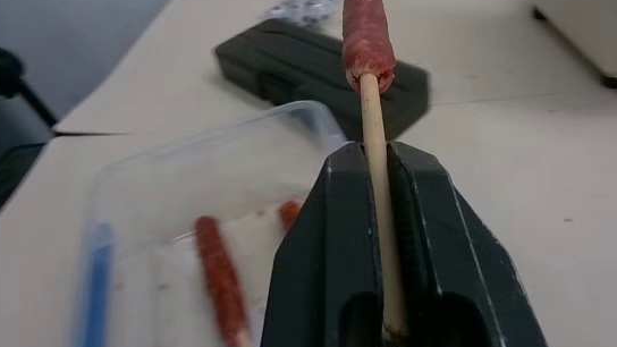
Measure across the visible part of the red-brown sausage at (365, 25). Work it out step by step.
Actual span ≈ 1.5 cm
Edges: (342, 30), (387, 22)
Span in pixels = √((387 - 342)² + (30 - 22)²) = 46 px
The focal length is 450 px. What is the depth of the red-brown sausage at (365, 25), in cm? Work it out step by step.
Distance from the camera = focal length · actual span / span in pixels = 450 · 1.5 / 46 = 14.7 cm
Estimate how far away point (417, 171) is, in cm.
7.5
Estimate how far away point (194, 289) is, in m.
0.27
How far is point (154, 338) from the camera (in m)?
0.24
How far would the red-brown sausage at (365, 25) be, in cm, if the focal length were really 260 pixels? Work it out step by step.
Distance from the camera = focal length · actual span / span in pixels = 260 · 1.5 / 46 = 8.5 cm
